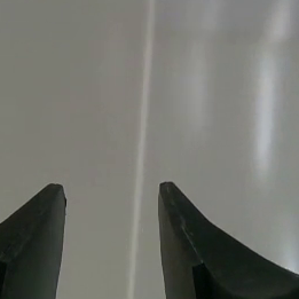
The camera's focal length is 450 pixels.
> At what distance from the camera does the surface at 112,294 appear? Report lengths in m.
0.65 meters.
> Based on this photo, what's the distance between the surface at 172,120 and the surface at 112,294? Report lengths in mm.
264 millimeters.
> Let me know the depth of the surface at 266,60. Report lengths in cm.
58 centimeters.
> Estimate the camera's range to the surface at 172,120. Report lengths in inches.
24 inches.
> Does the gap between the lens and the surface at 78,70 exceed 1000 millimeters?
No.
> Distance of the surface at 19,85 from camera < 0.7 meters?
Yes.
